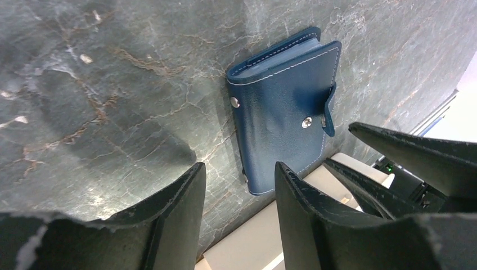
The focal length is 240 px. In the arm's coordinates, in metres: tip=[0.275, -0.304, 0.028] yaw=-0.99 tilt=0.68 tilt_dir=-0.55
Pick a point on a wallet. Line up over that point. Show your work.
Wallet: pixel (280, 84)
Where the gripper would land: (222, 150)
Gap right in the image ≈ 0.029 m
Gap up in the image ≈ 0.046 m
Image right, in the arm's axes = (cos(yaw), sin(yaw)) = (cos(-0.99), sin(-0.99)) = (0.549, -0.836)
Image up, in the arm's axes = (-sin(yaw), cos(yaw)) = (0.836, 0.549)
Move = gap right × image right + gap up × image up = 0.029 × (0.549, -0.836) + 0.046 × (0.836, 0.549) = (0.054, 0.001) m
Target = tip + move = (0.275, -0.304) + (0.054, 0.001) = (0.329, -0.303) m
Length of the move = √(0.054² + 0.001²) = 0.054 m
Already lined up (within 0.02 m)? 0.054 ≥ 0.02, so no
